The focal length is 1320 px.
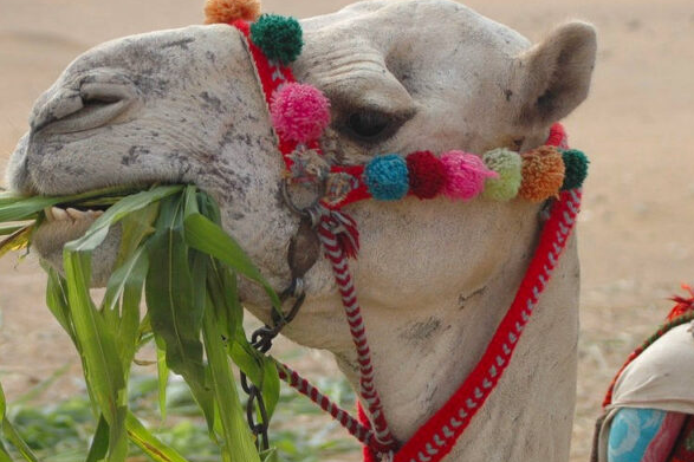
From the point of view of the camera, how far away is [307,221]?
2419mm

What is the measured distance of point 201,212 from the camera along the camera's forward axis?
89.7 inches

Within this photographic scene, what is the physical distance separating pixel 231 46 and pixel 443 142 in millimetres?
439

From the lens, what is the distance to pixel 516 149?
2625mm

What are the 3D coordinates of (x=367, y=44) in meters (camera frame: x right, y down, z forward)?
(0.04, -0.35, 2.51)

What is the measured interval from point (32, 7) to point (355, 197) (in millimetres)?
26227

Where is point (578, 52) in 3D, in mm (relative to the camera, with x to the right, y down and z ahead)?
(440, -339, 2530)

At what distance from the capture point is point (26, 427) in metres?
6.17

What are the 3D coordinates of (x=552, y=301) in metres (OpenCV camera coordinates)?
(0.41, 0.14, 2.67)

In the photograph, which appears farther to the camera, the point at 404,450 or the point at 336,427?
the point at 336,427

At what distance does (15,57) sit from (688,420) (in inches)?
793

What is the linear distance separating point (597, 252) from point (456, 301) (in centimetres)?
870

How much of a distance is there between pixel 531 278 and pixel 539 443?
345mm

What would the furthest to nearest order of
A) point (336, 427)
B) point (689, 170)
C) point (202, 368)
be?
1. point (689, 170)
2. point (336, 427)
3. point (202, 368)

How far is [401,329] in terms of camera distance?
8.47ft

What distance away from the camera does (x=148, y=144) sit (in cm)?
229

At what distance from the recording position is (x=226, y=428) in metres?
2.38

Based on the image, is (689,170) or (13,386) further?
(689,170)

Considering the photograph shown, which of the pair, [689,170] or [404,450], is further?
[689,170]

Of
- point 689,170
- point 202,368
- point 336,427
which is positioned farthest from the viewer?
point 689,170

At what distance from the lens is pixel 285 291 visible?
243 centimetres

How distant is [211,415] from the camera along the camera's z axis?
7.90 feet

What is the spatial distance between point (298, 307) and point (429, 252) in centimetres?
27
